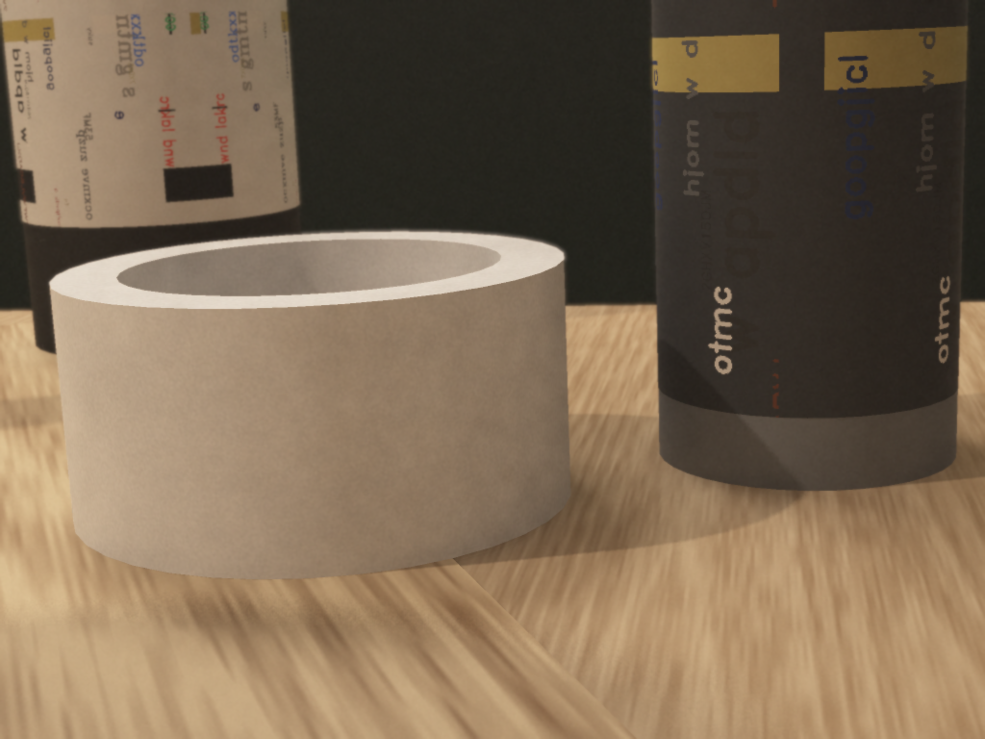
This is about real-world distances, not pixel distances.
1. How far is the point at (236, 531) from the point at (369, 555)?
0.024 meters.
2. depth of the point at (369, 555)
0.272 meters.
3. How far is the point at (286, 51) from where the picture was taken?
0.489 meters.
